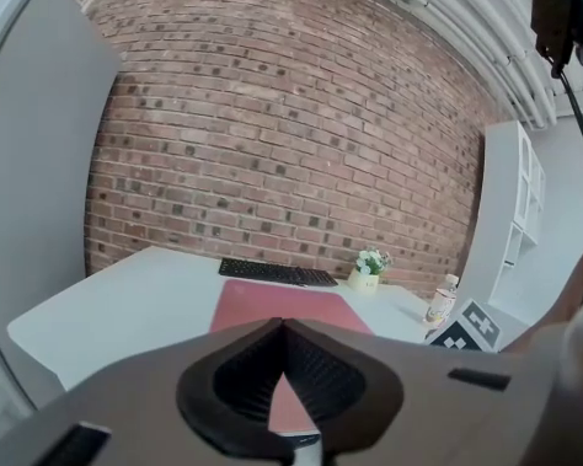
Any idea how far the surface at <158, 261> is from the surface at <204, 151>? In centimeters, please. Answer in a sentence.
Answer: In the real scene, the surface at <158, 261> and the surface at <204, 151> are separated by 44.0 centimeters, point to point.
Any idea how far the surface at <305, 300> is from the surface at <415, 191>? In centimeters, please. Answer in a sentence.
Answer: In the real scene, the surface at <305, 300> and the surface at <415, 191> are separated by 80.7 centimeters, point to point.
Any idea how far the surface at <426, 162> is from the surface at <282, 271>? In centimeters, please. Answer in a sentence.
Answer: In the real scene, the surface at <426, 162> and the surface at <282, 271> are separated by 94.6 centimeters, point to point.
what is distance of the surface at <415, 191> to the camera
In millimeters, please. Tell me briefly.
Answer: The surface at <415, 191> is at a depth of 869 millimeters.
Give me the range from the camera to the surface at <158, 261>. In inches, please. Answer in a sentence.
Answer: The surface at <158, 261> appears at a camera distance of 21.4 inches.
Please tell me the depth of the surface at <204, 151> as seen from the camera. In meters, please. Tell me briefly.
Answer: The depth of the surface at <204, 151> is 0.636 meters.
